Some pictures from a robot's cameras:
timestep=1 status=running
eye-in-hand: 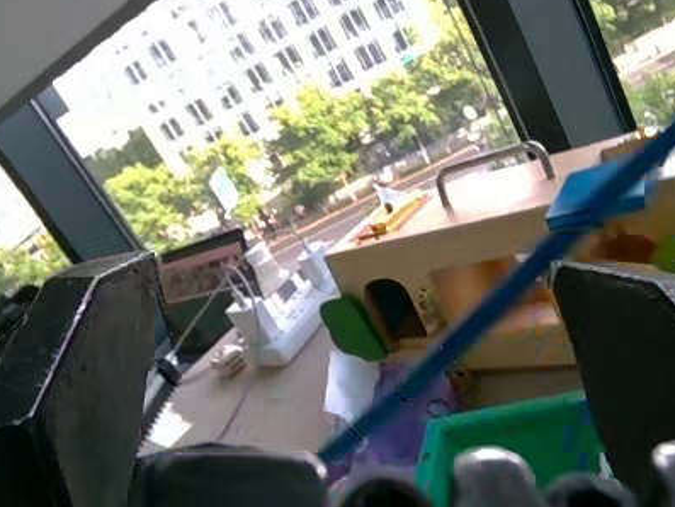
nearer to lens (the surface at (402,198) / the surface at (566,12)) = The surface at (402,198)
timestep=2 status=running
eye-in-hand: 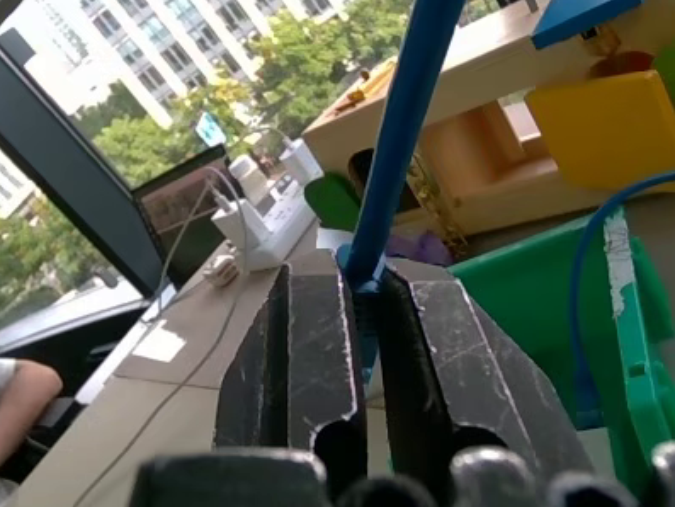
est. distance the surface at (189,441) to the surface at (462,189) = 0.339 meters
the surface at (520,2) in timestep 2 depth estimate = 0.522 meters
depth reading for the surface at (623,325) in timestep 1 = 0.087 meters
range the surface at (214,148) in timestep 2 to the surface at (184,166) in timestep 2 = 0.059 meters
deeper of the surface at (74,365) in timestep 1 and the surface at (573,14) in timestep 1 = The surface at (573,14) in timestep 1
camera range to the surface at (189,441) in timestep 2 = 0.628 meters
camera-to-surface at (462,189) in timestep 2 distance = 0.572 meters
